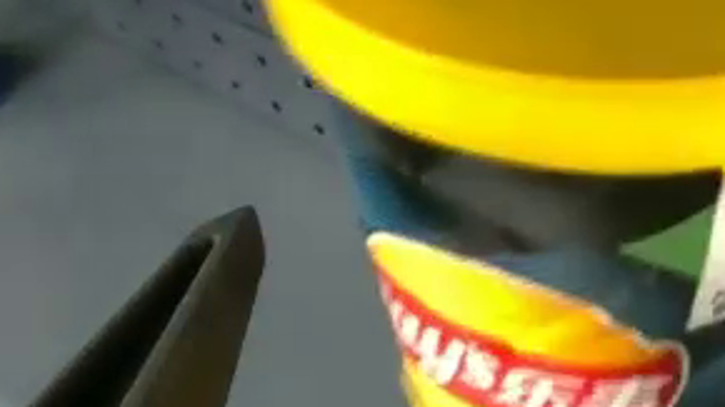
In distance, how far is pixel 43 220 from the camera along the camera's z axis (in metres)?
0.359

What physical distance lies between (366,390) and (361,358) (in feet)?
0.045

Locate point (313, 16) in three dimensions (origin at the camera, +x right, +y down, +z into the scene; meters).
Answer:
(-0.004, -0.016, 0.075)

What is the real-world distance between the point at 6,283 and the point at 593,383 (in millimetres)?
295

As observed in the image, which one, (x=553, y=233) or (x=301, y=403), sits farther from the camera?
(x=301, y=403)

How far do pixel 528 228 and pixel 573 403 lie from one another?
3.1cm

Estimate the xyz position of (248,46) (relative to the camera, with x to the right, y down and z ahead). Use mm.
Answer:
(-44, -64, 361)

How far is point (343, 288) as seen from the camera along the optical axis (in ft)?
1.040

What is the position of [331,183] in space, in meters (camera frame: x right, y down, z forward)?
(-0.011, -0.008, 0.355)

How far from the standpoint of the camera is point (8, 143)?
39.2 centimetres

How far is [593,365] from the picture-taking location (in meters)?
0.089

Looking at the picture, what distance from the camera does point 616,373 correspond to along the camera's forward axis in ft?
0.293

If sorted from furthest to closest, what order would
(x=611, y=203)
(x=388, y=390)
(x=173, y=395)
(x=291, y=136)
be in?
(x=291, y=136) → (x=388, y=390) → (x=173, y=395) → (x=611, y=203)

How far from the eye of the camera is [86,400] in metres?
0.093

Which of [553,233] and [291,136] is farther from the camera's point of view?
[291,136]

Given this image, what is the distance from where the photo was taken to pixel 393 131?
0.250 ft

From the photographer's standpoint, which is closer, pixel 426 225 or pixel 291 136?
pixel 426 225

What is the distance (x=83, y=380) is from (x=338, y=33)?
0.049m

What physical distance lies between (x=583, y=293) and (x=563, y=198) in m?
0.014

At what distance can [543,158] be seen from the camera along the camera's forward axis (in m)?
0.068

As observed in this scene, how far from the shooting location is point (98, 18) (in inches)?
16.98

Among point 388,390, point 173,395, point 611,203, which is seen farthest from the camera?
point 388,390

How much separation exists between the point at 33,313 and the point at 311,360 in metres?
0.107
